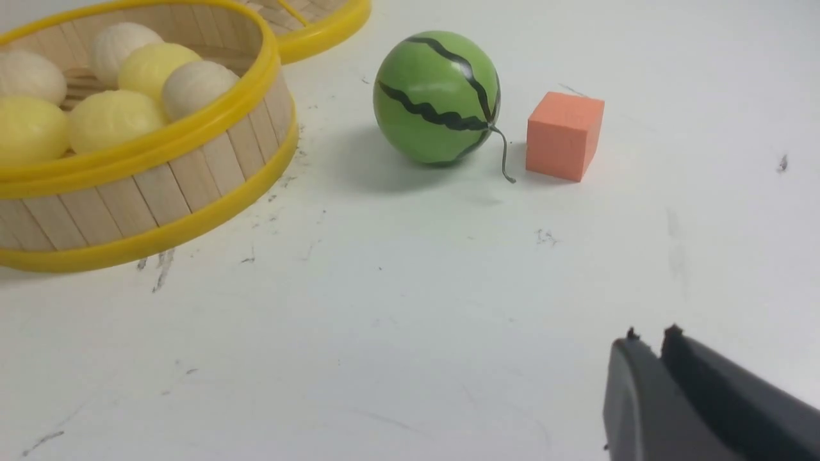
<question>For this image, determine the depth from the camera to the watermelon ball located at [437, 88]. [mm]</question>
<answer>318 mm, roughly.</answer>
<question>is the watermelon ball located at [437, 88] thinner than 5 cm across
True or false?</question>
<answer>False</answer>
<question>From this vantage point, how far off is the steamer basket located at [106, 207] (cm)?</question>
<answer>30.6 cm or so.</answer>
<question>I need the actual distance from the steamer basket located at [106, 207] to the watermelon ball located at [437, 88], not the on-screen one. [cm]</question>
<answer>18.6 cm or so.</answer>
